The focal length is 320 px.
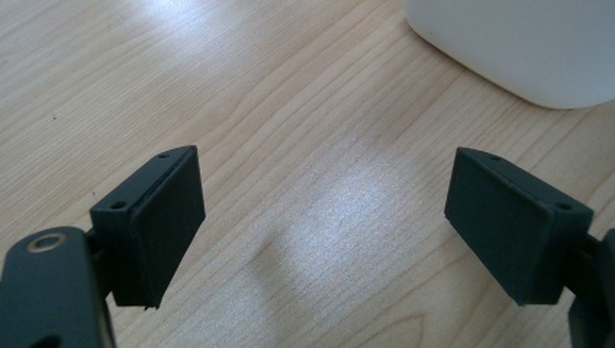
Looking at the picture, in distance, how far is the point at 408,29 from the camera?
16.3cm

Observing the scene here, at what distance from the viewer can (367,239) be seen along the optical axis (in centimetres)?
11.9

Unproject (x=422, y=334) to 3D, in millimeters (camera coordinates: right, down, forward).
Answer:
(38, 52, 102)

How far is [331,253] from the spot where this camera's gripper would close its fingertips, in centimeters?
3.7

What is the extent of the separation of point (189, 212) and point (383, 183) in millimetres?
75

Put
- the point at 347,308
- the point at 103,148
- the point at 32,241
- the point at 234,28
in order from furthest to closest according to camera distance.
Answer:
1. the point at 234,28
2. the point at 103,148
3. the point at 347,308
4. the point at 32,241

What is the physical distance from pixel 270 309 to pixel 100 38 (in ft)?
0.72

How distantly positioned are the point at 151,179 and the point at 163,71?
13.1cm

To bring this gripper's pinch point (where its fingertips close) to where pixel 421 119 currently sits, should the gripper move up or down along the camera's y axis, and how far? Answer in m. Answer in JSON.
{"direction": "up", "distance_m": 0.019}

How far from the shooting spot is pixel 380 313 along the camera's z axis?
0.11 m

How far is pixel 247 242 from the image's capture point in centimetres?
12.8

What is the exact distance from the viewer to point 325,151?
14.0 cm

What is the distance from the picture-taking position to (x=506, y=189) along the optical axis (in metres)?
0.08

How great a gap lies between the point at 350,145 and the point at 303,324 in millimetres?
74

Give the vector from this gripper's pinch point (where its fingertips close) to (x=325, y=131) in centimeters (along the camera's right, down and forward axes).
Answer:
(0.4, -1.5, 3.7)

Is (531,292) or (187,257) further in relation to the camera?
(187,257)

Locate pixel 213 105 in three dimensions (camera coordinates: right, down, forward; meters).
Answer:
(-0.049, -0.037, 0.166)

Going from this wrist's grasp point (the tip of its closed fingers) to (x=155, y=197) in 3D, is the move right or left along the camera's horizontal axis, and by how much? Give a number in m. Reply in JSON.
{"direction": "left", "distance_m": 0.041}

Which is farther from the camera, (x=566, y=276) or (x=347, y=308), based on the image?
(x=347, y=308)

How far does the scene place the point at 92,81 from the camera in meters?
0.20

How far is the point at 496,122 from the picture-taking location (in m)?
0.13

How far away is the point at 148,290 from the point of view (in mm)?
73

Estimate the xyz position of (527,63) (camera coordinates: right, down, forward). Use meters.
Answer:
(0.087, -0.044, 0.124)

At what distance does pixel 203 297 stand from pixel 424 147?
0.11m

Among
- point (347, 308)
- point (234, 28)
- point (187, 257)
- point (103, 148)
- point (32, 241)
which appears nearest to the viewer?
point (32, 241)

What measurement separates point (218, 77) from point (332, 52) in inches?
2.54
